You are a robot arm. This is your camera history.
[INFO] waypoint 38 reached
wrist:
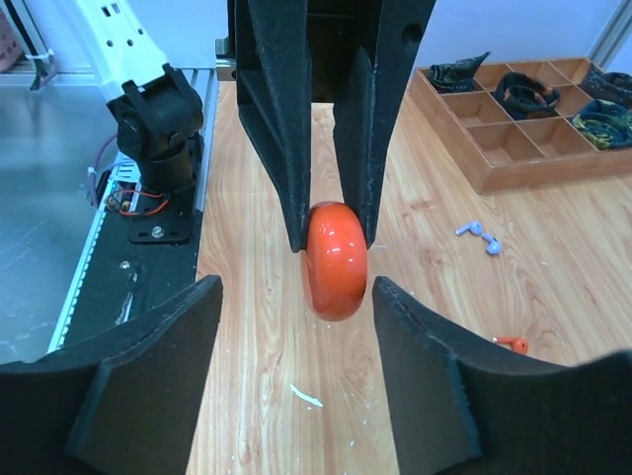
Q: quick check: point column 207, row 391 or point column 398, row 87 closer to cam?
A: Pretty sure it's point column 398, row 87.
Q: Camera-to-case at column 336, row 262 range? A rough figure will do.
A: Maybe 138 millimetres.
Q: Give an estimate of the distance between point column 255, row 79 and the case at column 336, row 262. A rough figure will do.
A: Roughly 85 millimetres in a straight line.
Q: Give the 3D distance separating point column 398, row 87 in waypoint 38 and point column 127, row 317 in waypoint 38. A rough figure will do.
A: That's roughly 354 millimetres.
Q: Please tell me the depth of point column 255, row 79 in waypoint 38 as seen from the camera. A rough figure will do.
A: 160 millimetres from the camera.
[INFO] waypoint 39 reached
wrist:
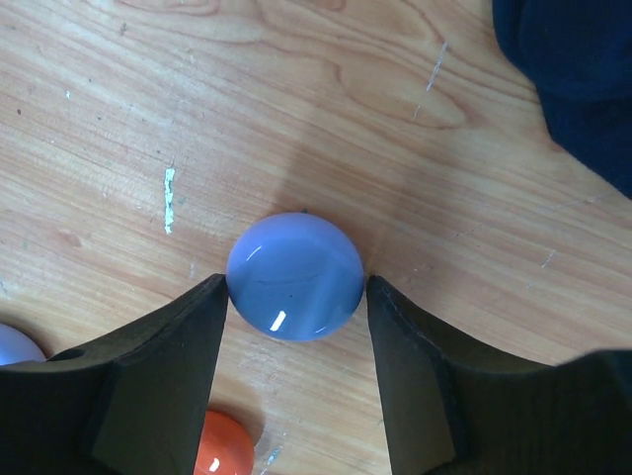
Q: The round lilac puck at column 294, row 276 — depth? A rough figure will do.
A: About 127 millimetres.
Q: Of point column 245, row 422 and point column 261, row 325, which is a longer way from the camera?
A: The farther one is point column 245, row 422.
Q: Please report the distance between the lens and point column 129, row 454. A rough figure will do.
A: Its depth is about 72 millimetres.
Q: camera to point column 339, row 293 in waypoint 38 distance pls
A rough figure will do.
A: Somewhere near 139 millimetres.
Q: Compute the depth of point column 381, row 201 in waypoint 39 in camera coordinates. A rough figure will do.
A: Depth: 137 millimetres.
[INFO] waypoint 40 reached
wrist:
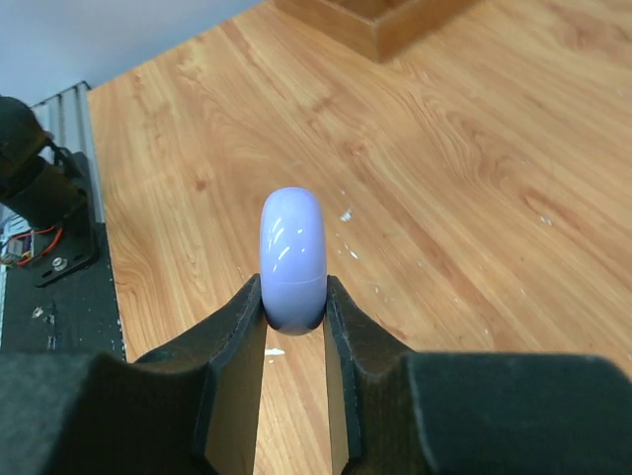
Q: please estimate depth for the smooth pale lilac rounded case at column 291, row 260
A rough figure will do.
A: 110 millimetres, roughly.
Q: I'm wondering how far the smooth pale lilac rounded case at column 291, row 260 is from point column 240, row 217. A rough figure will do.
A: ~280 millimetres
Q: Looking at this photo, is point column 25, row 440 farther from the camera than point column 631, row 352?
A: no
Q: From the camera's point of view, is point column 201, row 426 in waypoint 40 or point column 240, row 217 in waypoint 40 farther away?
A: Point column 240, row 217 in waypoint 40 is further.
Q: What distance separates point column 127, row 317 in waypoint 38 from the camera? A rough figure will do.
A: It's about 382 millimetres away.
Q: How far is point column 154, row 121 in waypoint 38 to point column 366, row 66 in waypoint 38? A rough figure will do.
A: Around 311 millimetres.
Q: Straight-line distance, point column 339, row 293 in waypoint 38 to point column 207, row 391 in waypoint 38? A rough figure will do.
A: I get 261 millimetres.
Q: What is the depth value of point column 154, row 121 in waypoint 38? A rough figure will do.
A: Looks like 385 millimetres.
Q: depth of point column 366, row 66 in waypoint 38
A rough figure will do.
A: 137 millimetres, roughly.
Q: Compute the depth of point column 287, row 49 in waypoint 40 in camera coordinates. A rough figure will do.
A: Somewhere near 534 millimetres.
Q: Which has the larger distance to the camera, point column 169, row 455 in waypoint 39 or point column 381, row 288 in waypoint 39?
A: Farther: point column 381, row 288 in waypoint 39
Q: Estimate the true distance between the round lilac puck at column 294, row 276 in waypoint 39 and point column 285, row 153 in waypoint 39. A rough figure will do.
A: 42 millimetres or so.
